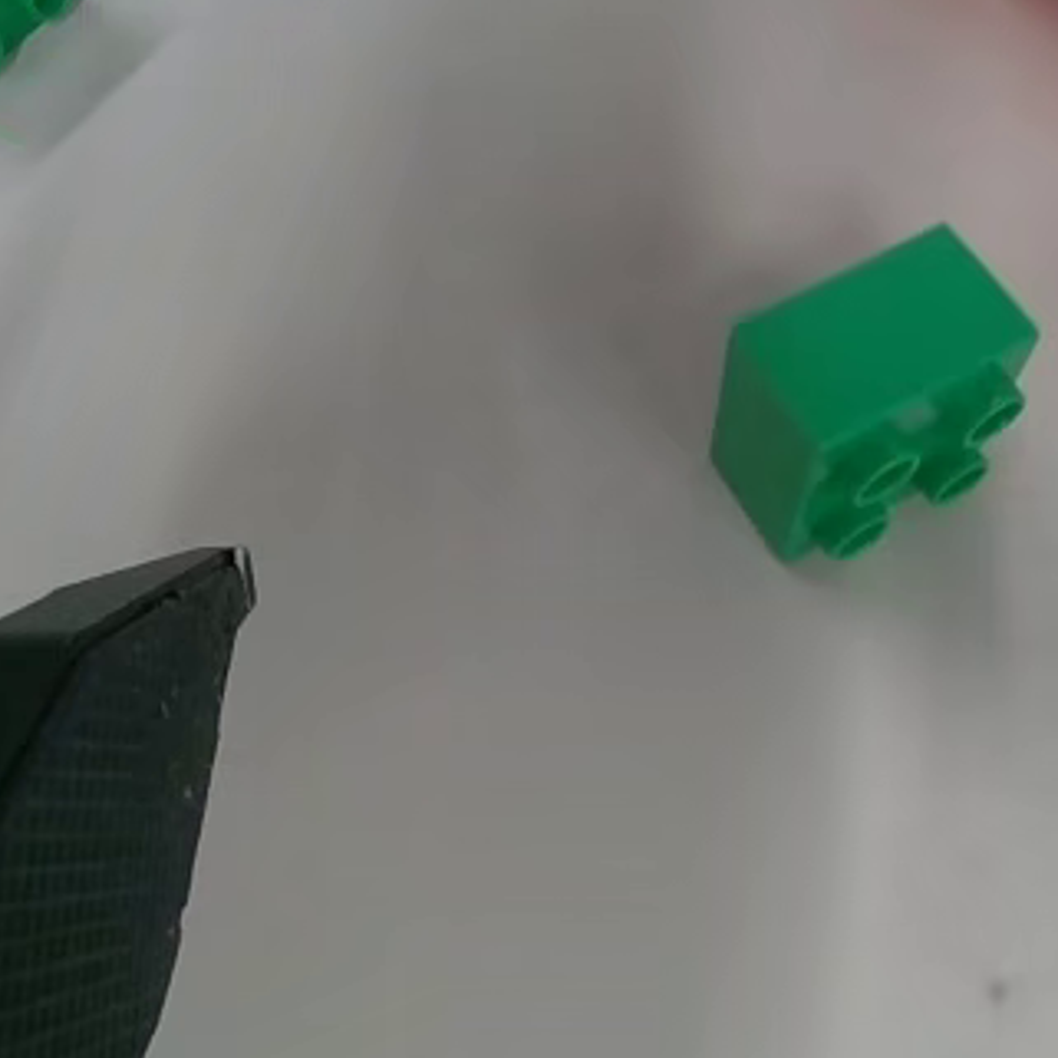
Question: For my lab report, what is the width of the green block at column 868, row 397 in millimeters? Number only.
Answer: 42

